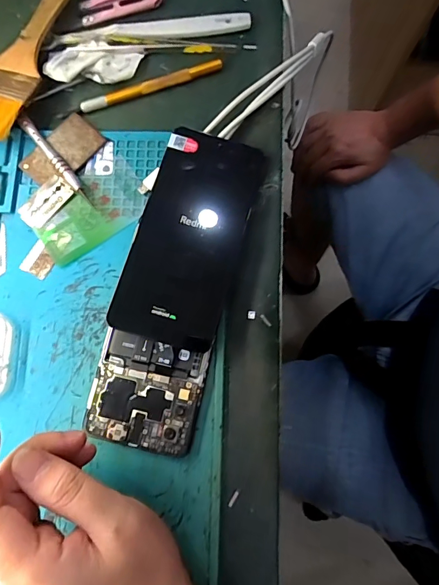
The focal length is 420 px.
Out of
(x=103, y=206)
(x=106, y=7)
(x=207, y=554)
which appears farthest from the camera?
(x=106, y=7)

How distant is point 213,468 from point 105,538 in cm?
9.2

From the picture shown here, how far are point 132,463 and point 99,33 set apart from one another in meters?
0.332

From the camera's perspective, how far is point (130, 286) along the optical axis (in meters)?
0.286

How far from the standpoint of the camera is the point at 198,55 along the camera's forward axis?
340 millimetres

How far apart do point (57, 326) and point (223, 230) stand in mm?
138

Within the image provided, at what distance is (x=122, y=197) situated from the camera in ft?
1.043

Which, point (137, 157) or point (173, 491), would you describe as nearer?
point (173, 491)

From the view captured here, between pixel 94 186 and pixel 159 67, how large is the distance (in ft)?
0.376

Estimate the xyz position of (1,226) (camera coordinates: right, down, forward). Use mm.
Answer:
(-162, -49, 313)

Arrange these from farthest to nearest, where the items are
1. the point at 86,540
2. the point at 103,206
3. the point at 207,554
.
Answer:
the point at 103,206 > the point at 207,554 > the point at 86,540

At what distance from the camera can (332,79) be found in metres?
1.165

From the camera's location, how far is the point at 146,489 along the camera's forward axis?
275mm

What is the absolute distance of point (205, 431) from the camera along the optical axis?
0.924 ft

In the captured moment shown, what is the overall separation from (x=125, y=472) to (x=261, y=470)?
90mm

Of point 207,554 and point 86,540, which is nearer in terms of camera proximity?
point 86,540

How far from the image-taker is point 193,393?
28.1 centimetres

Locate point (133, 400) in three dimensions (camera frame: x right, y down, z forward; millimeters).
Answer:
(-58, 72, 280)

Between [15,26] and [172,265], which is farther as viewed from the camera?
[15,26]

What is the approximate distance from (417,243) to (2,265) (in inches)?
19.27

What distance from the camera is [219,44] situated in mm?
339

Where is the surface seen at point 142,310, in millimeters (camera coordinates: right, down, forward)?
(-52, 12, 281)

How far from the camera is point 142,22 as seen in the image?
0.342 m
